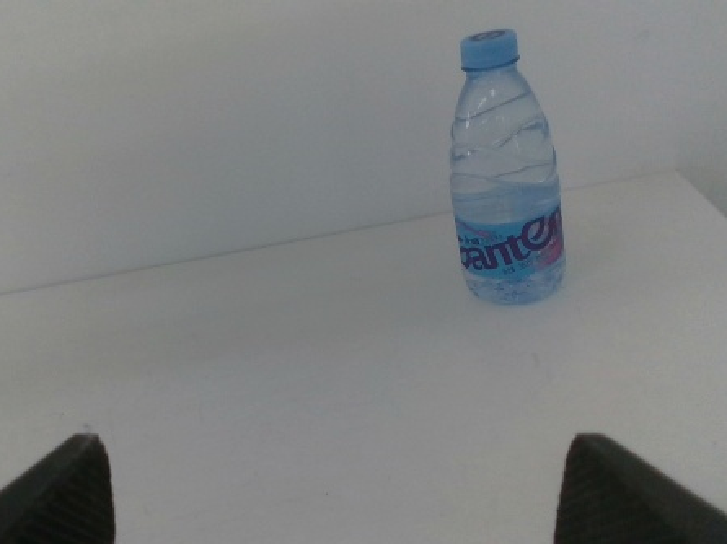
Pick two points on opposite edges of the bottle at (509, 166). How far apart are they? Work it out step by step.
Physical size: about 5.9 cm
Endpoints: (452, 173), (554, 161)
Apparent size = sqrt((554 - 452)^2 + (173 - 161)^2) = 103 px
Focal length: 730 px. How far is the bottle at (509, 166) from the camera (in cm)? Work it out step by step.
Distance from the camera = focal length * physical size / apparent size = 730 * 5.9 / 103 = 41.8 cm
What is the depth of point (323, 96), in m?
0.575
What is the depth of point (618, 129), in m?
0.571
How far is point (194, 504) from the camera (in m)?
0.373
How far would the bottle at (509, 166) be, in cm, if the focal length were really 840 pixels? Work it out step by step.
Distance from the camera = focal length * physical size / apparent size = 840 * 5.9 / 103 = 48.1 cm
